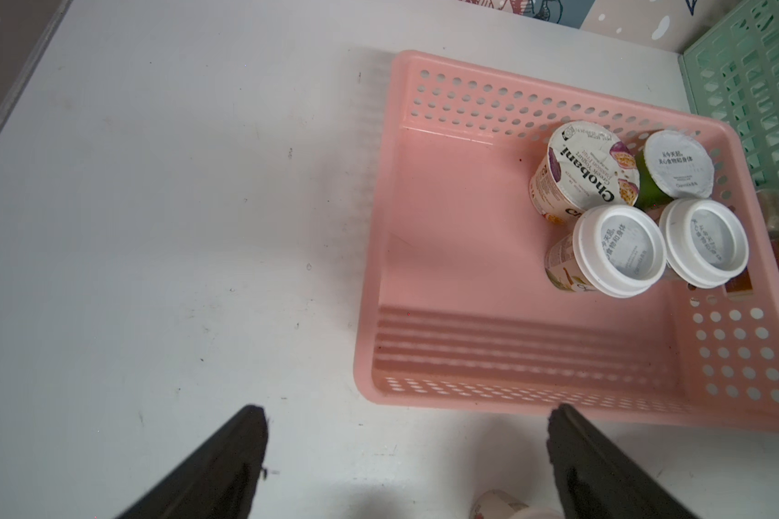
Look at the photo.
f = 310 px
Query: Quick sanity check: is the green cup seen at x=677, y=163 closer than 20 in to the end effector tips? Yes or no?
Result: yes
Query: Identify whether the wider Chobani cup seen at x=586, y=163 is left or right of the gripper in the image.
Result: right
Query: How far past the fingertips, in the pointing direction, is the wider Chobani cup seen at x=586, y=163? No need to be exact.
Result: approximately 0.23 m
